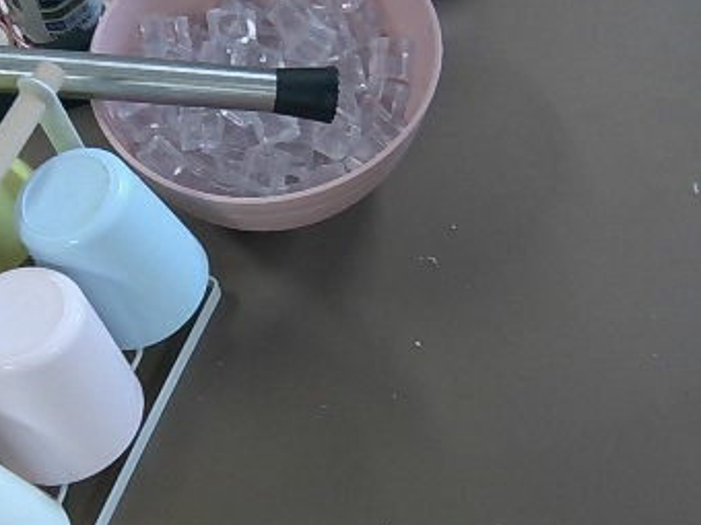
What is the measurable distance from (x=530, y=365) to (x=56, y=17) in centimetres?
38.7

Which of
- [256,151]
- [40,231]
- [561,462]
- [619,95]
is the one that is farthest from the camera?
[619,95]

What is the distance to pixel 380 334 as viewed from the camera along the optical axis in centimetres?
55.1

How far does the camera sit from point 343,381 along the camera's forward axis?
53.7 cm

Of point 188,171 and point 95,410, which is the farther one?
point 188,171

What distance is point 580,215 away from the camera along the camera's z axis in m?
0.584

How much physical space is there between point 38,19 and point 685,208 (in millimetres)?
433

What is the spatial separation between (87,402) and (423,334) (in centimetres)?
21.2

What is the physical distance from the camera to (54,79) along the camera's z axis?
43.7 centimetres

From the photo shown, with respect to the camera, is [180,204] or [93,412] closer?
[93,412]

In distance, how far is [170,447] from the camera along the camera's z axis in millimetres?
521

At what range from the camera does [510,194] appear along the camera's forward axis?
0.593 metres

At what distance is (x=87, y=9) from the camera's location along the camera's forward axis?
2.137 ft

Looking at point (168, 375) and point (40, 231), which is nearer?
point (40, 231)

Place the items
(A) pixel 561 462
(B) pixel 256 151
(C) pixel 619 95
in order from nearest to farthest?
1. (A) pixel 561 462
2. (B) pixel 256 151
3. (C) pixel 619 95

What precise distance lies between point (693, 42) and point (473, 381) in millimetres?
279

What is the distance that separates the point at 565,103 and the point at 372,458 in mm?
263

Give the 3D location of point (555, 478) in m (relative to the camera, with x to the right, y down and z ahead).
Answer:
(0.107, 0.114, 0.509)

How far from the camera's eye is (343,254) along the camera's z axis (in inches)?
22.67

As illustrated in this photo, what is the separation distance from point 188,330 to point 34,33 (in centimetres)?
25.5

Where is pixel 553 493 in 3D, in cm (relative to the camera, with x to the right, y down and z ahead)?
(10.5, 12.1, 50.6)

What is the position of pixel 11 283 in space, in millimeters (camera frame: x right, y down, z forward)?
(-144, 9, 397)

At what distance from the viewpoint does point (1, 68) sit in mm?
486
